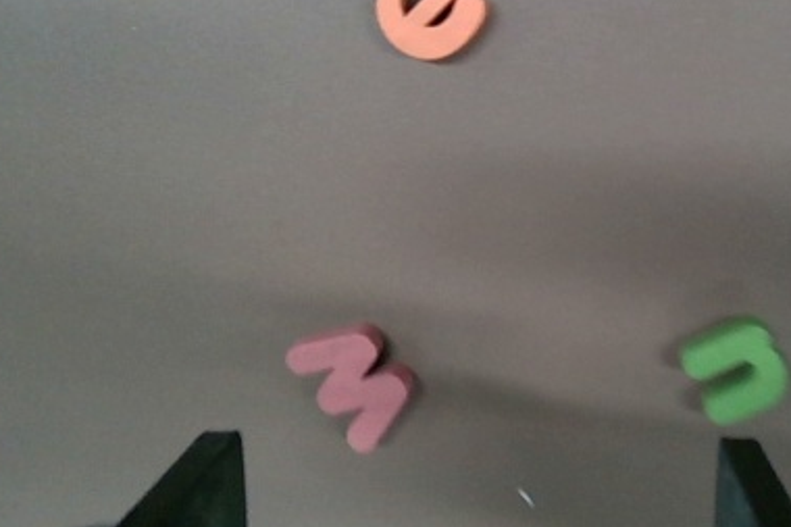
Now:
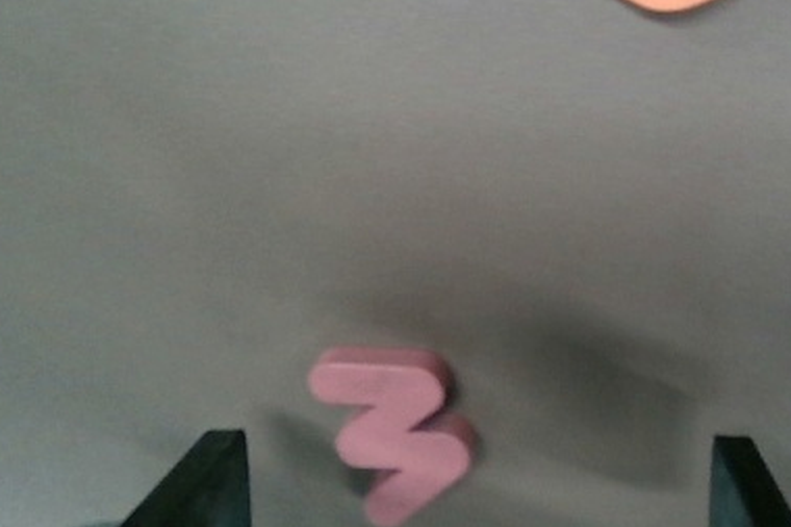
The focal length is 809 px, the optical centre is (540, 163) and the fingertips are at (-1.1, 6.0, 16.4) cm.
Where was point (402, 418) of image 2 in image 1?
[355, 371]
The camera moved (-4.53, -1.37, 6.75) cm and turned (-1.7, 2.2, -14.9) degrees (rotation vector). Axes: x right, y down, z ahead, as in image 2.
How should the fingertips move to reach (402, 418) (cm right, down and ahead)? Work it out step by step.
Same point in image 1: (355, 371)
Lens distortion: small
Without the rotation = (355, 371) rotated by (1.7, -2.2, 14.9) degrees = (279, 289)
Parallax in y = 289 - 418 = -129 px
Pixels from centre = 289 - 163 = 126 px
Depth = (focal length × move down - pixels from centre × move ahead) / parallax = (809 × (-1.37) - 126 × 6.75) / (-129) = (-1108.33 - 850.5) / (-129) = -1958.83 / (-129) = 15.2 cm
Right of the camera = (x - centre x) × depth / focal length = (402 - 540) × 15.2 / 809 = -2.6 cm
Down from the camera = (y - centre y) × depth / focal length = (418 - 163) × 15.2 / 809 = 4.8 cm
Offset = (right, down, depth) - fingertips = (-2.6, 4.8, 15.2) - (-1.1, 6.0, 16.4) = (-1.5, -1.2, -1.2) cm
Between the fingers? maybe
